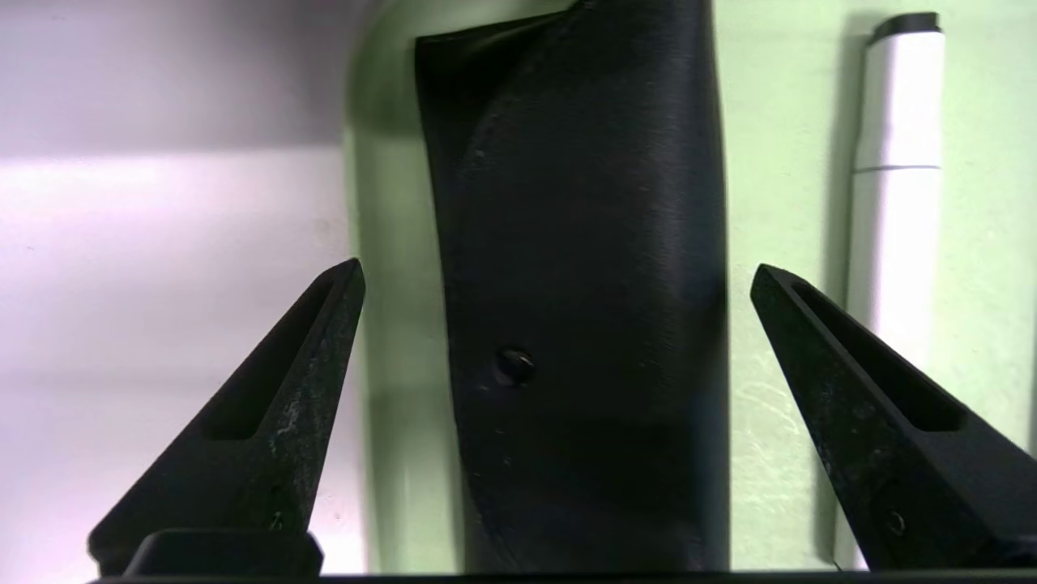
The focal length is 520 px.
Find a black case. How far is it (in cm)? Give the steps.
Location: (570, 112)
Opposite edges: (446, 302), (725, 279)
Apparent span = sqrt((725 - 446)^2 + (302 - 279)^2) = 280 px
Actual span: about 6.3 cm
Depth = focal length * actual span / apparent span = 520 * 6.3 / 280 = 11.7 cm
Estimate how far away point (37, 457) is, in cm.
16.5
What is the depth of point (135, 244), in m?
0.16
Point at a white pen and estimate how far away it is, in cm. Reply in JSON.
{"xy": [898, 175], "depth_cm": 13.0}
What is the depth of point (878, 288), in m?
0.14
